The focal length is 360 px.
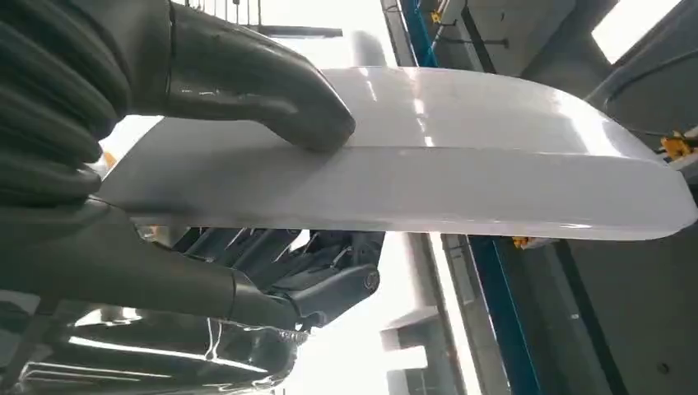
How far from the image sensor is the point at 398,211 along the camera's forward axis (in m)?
0.109

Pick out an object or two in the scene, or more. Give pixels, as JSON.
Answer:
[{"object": "panel", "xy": [412, 157]}]

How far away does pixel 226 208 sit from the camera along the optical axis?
0.358 ft

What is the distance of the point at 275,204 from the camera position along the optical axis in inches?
4.31
